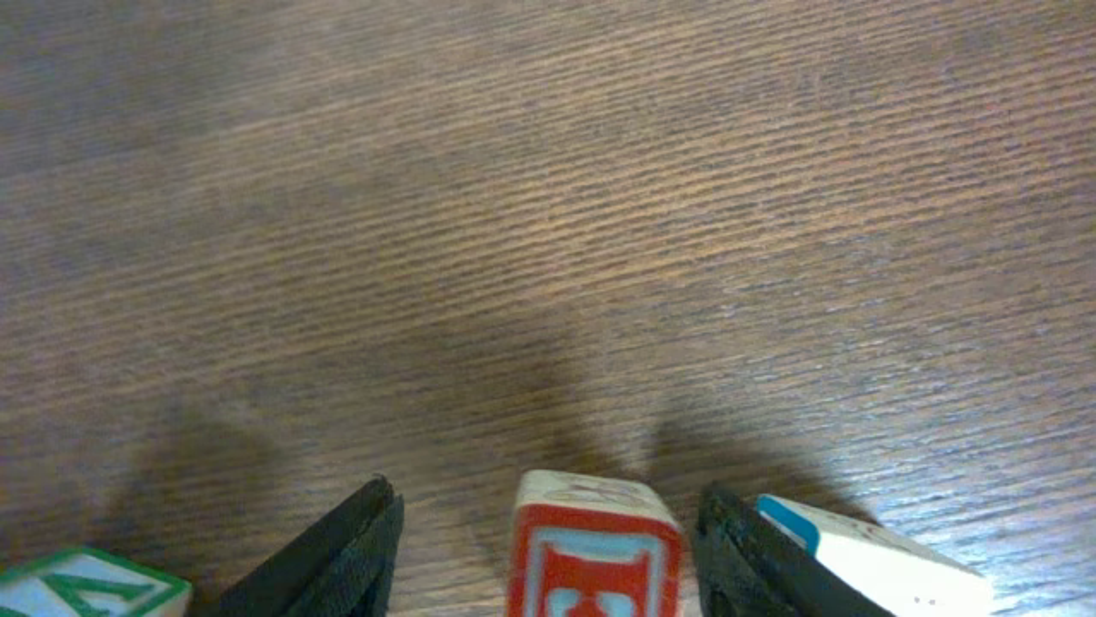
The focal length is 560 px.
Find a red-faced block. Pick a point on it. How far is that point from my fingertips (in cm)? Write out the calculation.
Where the fingertips would meet: at (541, 510), depth ≈ 9.5 cm
Red-faced block: at (595, 557), depth ≈ 9.2 cm
Forward = object depth − fingertip depth = 9.2 − 9.5 = -0.3 cm
Right of the fingertips ≈ 0.9 cm
Down from the fingertips ≈ 0.7 cm
Distance = √(forward² + right² + down²) = √((-0.3)² + 0.9² + 0.7²) = 1.2 cm
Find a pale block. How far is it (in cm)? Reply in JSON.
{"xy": [81, 583], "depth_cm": 11.5}
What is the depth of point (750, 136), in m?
0.137
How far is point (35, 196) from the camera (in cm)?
13.9
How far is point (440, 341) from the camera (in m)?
0.133
